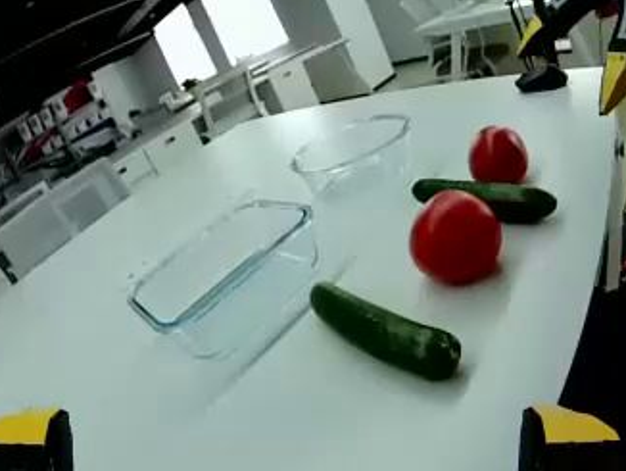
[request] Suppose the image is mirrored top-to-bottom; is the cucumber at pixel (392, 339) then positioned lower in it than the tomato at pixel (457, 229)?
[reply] No.
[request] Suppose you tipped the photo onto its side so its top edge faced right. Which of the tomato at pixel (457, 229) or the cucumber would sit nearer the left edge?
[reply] The cucumber.
